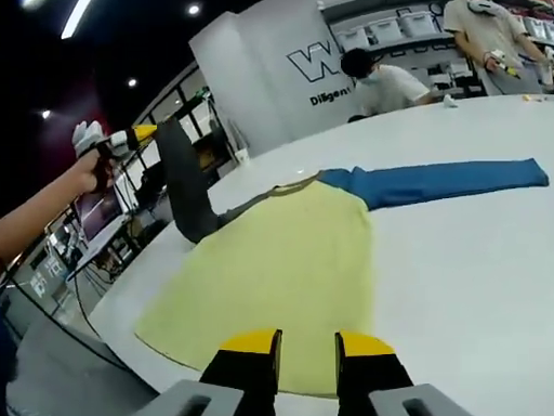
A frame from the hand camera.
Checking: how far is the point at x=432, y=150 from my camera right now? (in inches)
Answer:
15.6 inches
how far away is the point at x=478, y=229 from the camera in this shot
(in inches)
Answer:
6.8 inches
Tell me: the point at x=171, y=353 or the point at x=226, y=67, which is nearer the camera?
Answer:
the point at x=171, y=353
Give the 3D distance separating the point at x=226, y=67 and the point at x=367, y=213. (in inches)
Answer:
118.7 inches
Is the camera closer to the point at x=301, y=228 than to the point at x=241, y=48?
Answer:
yes
